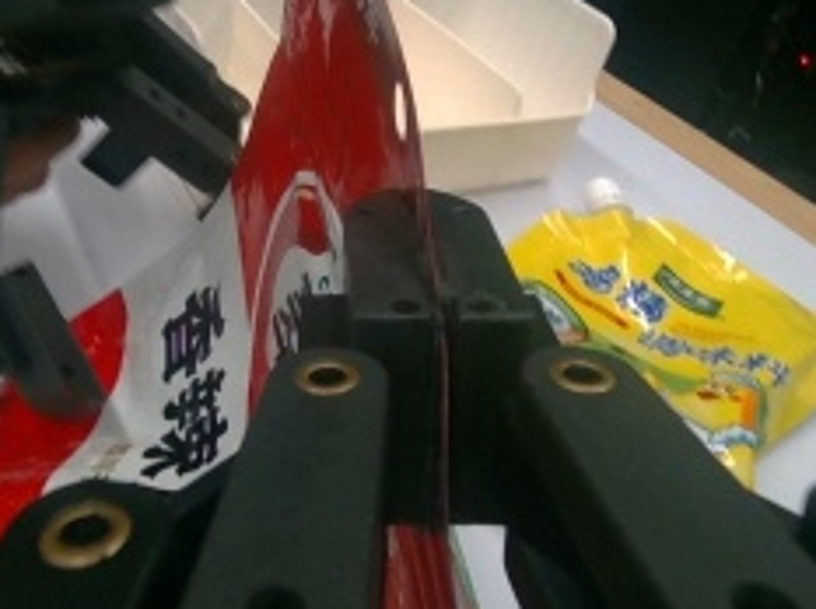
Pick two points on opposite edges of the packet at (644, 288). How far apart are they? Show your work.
Actual size ≈ 13.6 cm
Endpoints: (549, 213), (805, 415)
Size in pixels = √((805 - 549)² + (415 - 213)²) = 326 px
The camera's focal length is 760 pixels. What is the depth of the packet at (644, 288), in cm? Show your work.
Distance from the camera = focal length × actual size / size in pixels = 760 × 13.6 / 326 = 31.7 cm
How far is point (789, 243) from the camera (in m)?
0.434
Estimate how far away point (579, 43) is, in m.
0.424
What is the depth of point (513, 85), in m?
0.429
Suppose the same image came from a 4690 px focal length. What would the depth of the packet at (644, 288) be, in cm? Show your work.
Distance from the camera = focal length × actual size / size in pixels = 4690 × 13.6 / 326 = 195.7 cm
